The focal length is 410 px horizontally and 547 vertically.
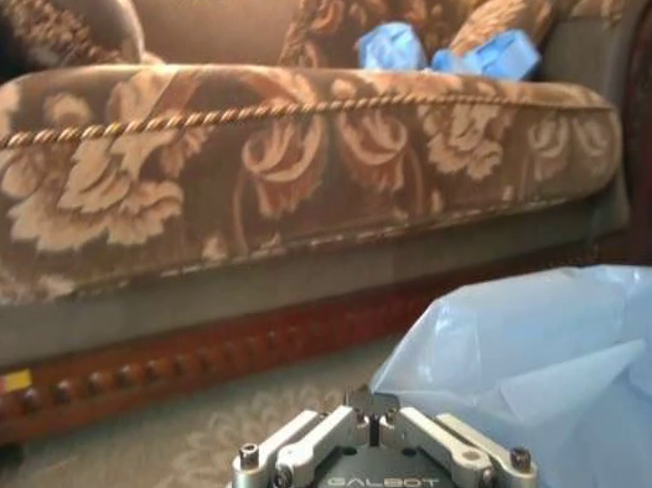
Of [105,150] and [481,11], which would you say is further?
[481,11]

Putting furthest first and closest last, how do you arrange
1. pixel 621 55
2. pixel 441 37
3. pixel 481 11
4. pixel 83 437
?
pixel 441 37 → pixel 481 11 → pixel 621 55 → pixel 83 437

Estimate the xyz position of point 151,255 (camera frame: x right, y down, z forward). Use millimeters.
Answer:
(-232, 12, 553)

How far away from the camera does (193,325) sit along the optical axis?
0.682 metres

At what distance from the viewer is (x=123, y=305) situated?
24.50 inches

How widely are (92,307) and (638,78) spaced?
128.5cm

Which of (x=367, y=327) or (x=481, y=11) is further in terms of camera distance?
(x=481, y=11)

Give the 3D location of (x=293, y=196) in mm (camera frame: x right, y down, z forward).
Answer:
(-49, -54, 624)

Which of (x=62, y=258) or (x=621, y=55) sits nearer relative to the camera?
(x=62, y=258)

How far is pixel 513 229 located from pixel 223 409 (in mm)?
729

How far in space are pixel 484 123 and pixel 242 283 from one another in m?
0.510

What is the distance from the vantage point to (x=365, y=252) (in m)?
0.786

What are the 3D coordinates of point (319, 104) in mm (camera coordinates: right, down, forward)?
(-9, -163, 640)

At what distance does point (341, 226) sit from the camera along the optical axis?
2.185 ft

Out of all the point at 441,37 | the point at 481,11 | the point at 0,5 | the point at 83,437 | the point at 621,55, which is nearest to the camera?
the point at 0,5

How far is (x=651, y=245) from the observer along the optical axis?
1.783ft

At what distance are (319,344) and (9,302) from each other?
0.466 metres

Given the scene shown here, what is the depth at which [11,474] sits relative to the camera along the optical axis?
0.650 metres

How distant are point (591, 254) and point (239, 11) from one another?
1270 mm

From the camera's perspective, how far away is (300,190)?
0.628 metres

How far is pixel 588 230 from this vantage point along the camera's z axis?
1109mm

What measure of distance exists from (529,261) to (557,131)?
262mm

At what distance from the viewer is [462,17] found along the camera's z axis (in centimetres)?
152.1
